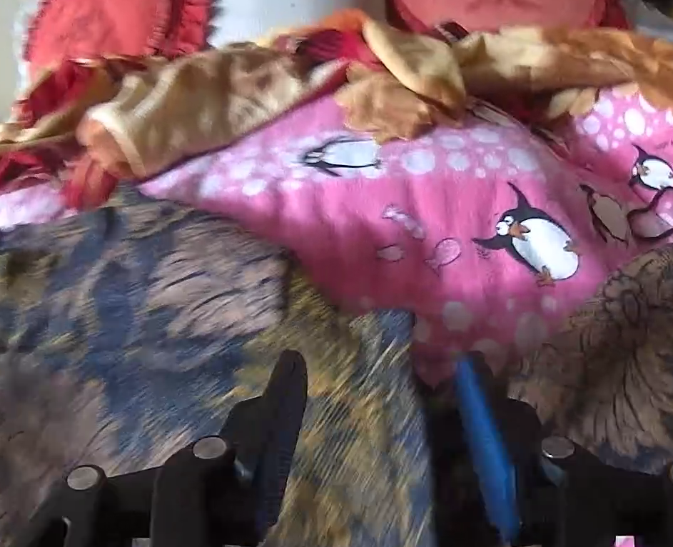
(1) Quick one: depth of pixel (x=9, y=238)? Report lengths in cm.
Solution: 24.7 cm or so.
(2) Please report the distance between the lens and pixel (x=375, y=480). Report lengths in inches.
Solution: 5.2 in.
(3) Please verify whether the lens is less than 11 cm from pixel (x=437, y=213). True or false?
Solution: false
